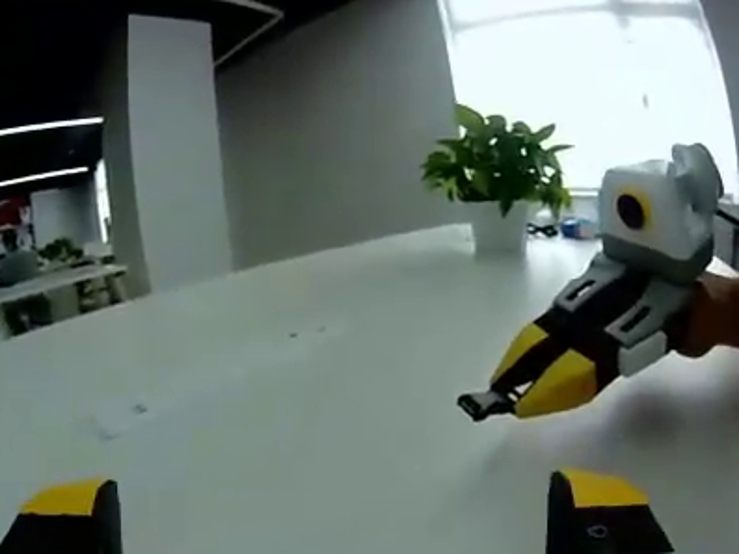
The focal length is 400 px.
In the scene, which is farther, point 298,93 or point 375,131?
point 298,93

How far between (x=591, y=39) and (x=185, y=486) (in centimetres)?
262.1

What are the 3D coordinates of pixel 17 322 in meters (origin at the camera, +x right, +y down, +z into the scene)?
(-3.551, 0.400, 2.815)

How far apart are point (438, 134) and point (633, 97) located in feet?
4.17

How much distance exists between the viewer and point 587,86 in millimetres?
1862

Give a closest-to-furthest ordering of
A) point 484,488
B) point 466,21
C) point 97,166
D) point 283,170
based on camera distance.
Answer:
point 484,488, point 466,21, point 283,170, point 97,166

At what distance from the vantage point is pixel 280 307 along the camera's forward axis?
0.59m

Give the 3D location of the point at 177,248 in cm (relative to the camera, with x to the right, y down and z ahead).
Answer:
(-125.2, -20.5, 238.1)

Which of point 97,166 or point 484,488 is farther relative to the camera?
point 97,166

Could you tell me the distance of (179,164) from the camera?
2334mm

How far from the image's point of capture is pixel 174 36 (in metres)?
2.15

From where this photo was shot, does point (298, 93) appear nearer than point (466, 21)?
No

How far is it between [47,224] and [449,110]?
5288 millimetres

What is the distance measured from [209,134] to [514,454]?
9.211ft

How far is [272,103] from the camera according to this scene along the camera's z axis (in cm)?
300.3

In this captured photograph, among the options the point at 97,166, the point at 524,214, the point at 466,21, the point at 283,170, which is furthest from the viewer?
the point at 97,166

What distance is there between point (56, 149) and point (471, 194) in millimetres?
5801

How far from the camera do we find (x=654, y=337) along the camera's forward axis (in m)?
0.18

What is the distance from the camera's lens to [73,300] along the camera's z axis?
3.50 m

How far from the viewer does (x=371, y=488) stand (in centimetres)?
19.1

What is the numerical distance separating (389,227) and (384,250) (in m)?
1.54

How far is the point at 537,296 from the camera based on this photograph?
532 millimetres

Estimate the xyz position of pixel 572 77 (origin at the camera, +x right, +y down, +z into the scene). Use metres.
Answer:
(1.222, -1.186, 1.900)
